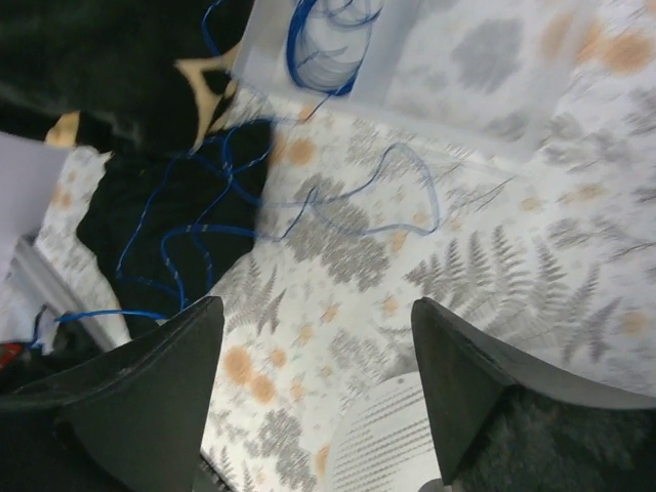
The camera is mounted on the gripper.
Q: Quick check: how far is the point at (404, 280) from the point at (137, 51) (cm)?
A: 32.6 cm
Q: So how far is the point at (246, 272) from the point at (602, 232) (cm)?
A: 33.4 cm
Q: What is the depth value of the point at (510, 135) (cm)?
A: 35.7 cm
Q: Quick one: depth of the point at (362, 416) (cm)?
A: 33.2 cm
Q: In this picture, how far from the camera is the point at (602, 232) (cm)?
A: 32.1 cm
